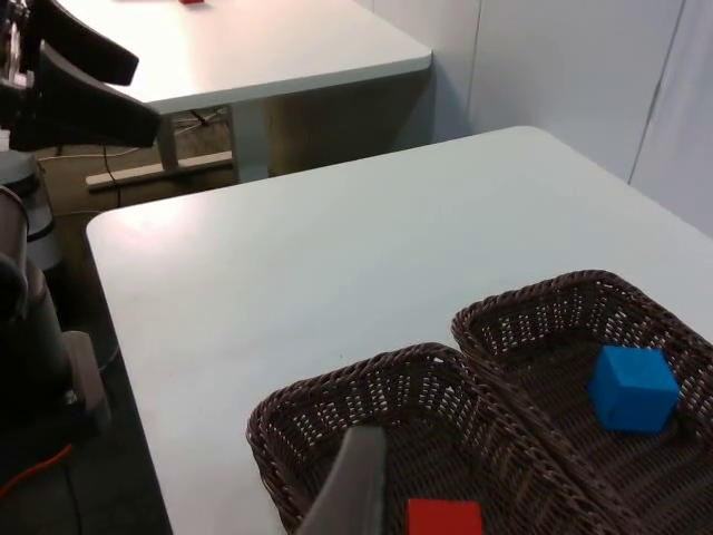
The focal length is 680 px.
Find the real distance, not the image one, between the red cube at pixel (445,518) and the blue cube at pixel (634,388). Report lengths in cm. 19.8
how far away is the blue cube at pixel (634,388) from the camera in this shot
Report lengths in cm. 54.1
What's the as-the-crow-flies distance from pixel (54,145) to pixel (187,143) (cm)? 237.2
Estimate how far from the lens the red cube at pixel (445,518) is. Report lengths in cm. 45.3
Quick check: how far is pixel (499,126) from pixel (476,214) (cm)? 36.5
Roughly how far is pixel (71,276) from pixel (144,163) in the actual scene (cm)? 67.2
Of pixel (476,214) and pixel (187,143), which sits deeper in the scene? pixel (187,143)
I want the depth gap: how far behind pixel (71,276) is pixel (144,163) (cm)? 52.3
